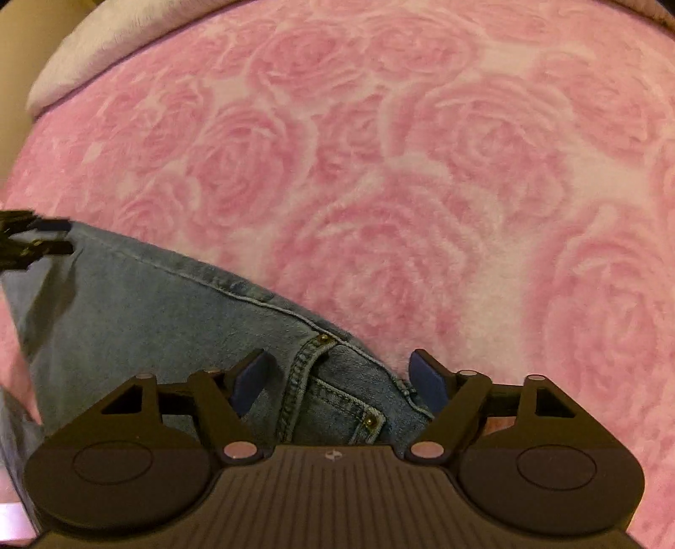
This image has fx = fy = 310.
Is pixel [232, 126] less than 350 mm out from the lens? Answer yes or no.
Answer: yes
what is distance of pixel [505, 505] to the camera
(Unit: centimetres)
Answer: 3.9 cm
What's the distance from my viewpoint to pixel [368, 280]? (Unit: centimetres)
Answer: 18.6 cm
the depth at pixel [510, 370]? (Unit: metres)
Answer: 0.150 m
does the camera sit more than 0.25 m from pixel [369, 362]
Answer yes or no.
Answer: no
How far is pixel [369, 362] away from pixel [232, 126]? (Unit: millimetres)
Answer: 243 mm
